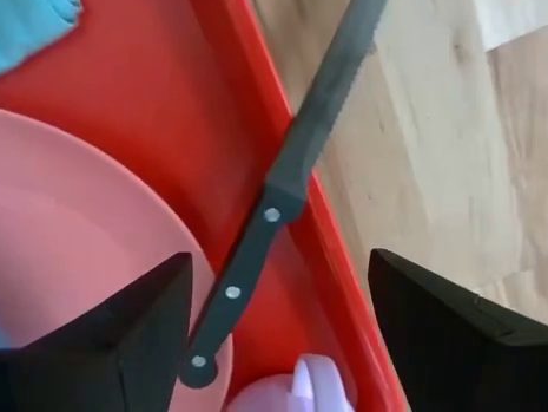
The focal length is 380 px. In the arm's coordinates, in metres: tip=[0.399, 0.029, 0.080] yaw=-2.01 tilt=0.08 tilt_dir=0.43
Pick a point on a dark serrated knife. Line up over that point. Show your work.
Dark serrated knife: at (279, 206)
Going straight down, the gripper lands at: (279, 215)
Offset right in the picture ≈ 0.001 m
Offset up in the picture ≈ 0.004 m
Picture right, in the arm's axes = (cos(yaw), sin(yaw)) = (cos(-2.01), sin(-2.01)) = (-0.425, -0.905)
Picture up, in the arm's axes = (-sin(yaw), cos(yaw)) = (0.905, -0.425)
Move = offset right · picture right + offset up · picture up = 0.001 · (-0.425, -0.905) + 0.004 · (0.905, -0.425) = (0.003, -0.003) m
Target = tip + move = (0.399, 0.029) + (0.003, -0.003) = (0.402, 0.026) m
Length of the move = √(0.003² + (-0.003)²) = 0.004 m
Lined up before the move (within 0.02 m)? 0.004 < 0.02, so yes
